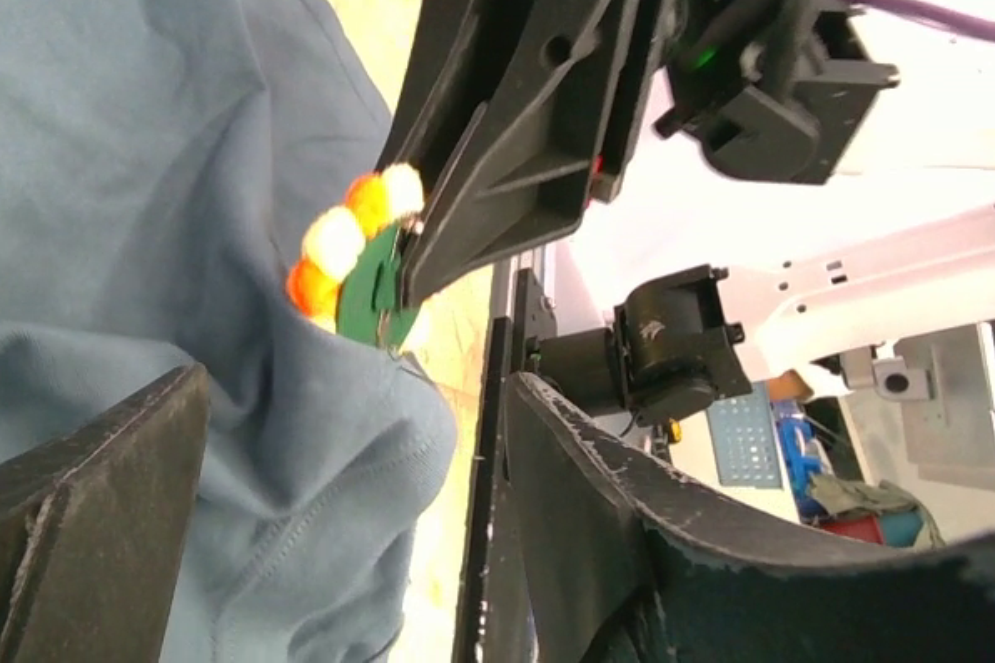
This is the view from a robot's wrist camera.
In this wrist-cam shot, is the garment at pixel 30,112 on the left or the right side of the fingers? left
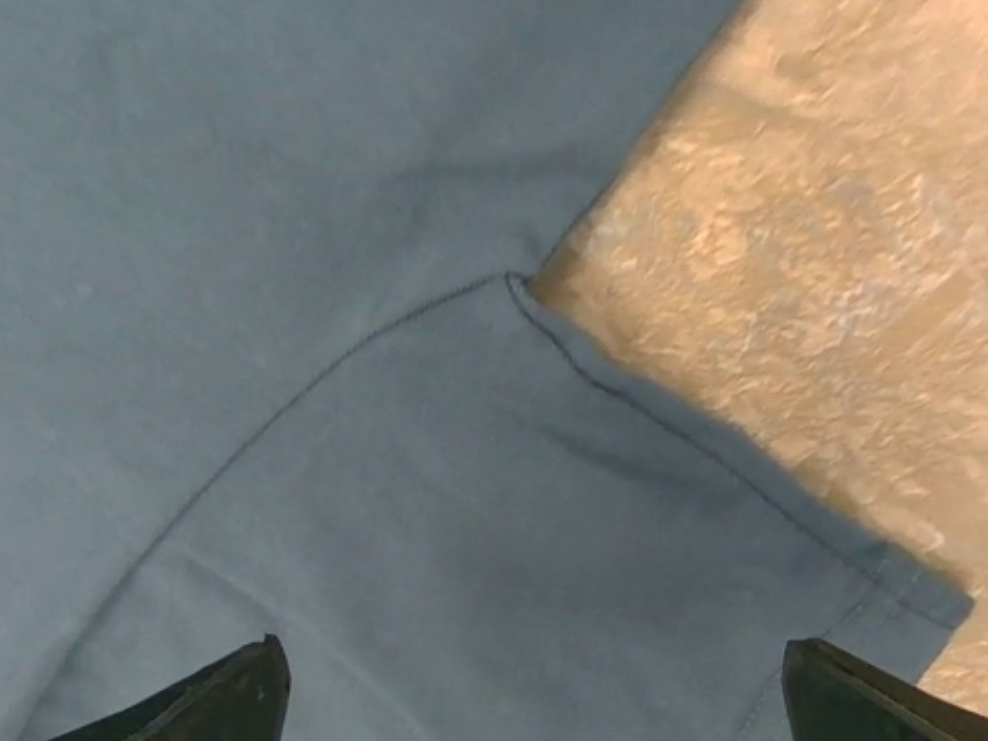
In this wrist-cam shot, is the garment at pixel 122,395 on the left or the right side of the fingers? left
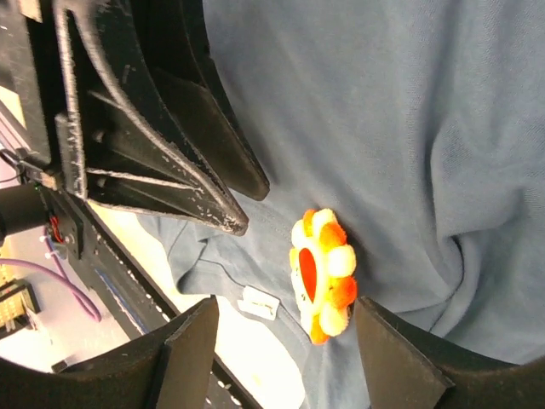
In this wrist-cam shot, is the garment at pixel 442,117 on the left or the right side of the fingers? right
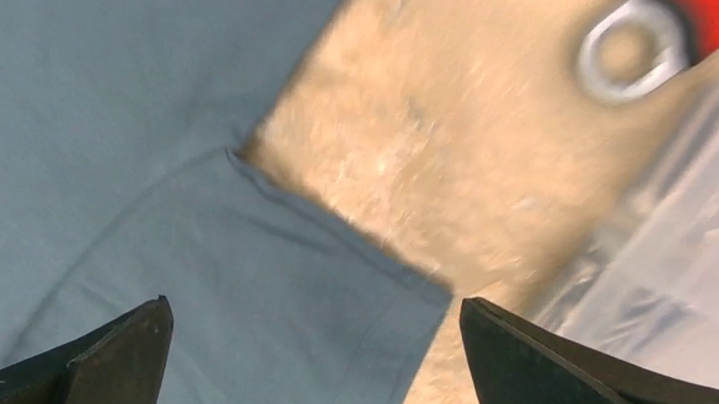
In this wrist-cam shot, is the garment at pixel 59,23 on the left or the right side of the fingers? left
